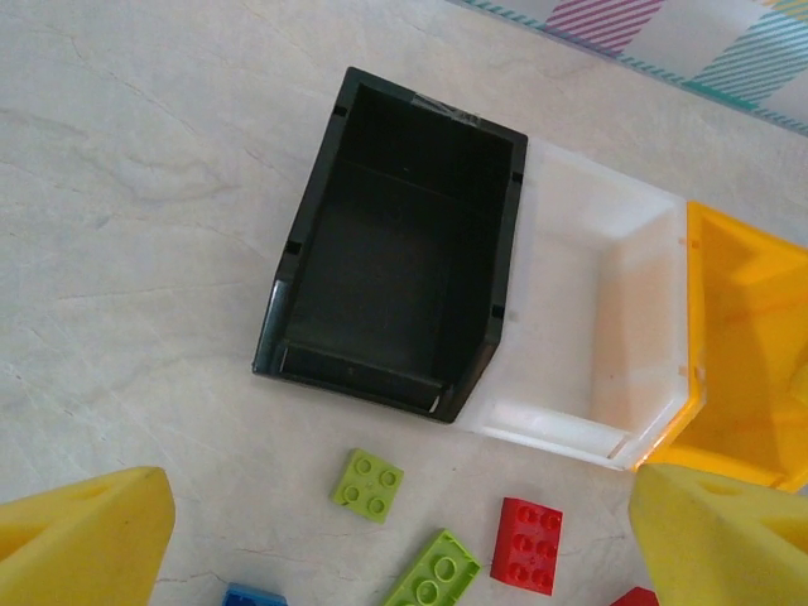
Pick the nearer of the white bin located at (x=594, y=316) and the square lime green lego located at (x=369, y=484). That would be the square lime green lego.
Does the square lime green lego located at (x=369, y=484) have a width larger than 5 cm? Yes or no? no
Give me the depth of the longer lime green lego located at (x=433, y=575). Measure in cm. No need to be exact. Estimated at 28 cm.
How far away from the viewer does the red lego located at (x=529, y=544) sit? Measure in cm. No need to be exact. Roughly 29 cm.
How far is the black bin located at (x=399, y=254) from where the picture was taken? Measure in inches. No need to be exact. I'd estimate 14 in.
